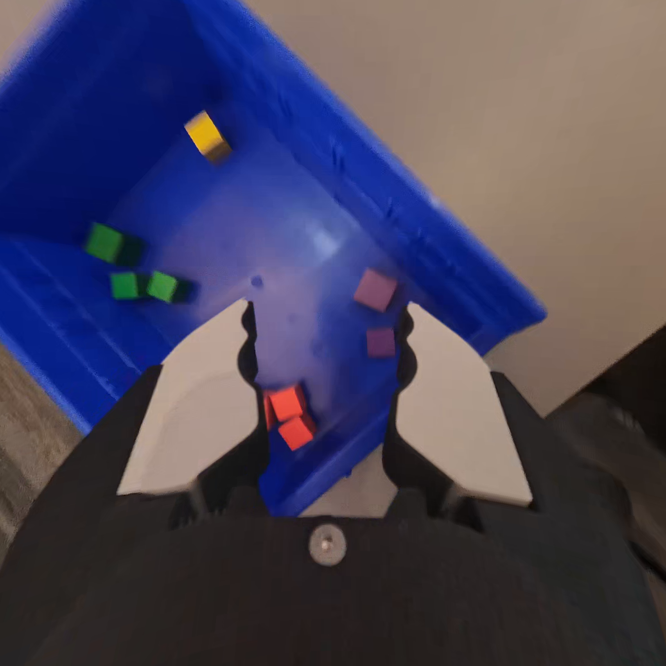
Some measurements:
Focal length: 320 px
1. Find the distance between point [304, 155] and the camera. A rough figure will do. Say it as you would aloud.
twenty-two centimetres
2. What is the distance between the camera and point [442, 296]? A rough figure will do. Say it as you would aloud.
twenty-two centimetres
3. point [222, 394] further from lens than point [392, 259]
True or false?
false
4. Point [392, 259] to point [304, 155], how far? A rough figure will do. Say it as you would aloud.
ten centimetres
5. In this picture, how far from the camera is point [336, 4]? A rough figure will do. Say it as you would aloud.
twenty-four centimetres
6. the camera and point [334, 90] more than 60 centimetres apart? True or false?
false
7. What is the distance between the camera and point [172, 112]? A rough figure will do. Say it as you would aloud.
twenty-three centimetres
